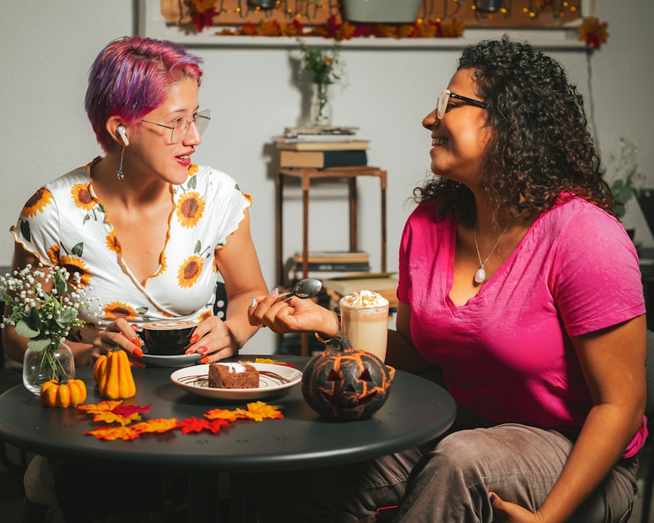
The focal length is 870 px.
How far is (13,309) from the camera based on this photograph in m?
1.47

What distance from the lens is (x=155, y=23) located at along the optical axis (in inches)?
134

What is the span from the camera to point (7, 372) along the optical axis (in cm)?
271

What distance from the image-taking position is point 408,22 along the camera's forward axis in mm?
3600

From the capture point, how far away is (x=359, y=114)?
3.68 meters

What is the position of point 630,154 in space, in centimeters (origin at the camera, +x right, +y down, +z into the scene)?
(134, -47, 388)

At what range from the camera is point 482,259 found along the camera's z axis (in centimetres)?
173

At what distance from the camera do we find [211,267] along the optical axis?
214 centimetres

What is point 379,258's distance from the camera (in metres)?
3.77

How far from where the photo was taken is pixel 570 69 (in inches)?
150

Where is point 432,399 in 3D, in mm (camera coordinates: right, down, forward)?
(181, 237, 1501)

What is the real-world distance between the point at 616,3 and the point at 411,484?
3.04 m

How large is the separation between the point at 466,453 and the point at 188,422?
44 cm

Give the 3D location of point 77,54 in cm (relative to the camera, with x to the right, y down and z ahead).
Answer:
(-97, -80, 337)

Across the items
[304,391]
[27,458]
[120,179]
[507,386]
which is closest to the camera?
[304,391]

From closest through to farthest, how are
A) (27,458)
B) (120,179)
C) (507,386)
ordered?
(507,386) → (120,179) → (27,458)

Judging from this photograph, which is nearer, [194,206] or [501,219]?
[501,219]

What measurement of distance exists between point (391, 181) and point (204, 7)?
1.05 metres

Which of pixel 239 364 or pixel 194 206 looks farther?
pixel 194 206

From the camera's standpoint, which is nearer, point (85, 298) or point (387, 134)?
point (85, 298)

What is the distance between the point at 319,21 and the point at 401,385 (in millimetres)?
2322

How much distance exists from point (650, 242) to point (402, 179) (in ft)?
3.89

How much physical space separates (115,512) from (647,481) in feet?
6.51
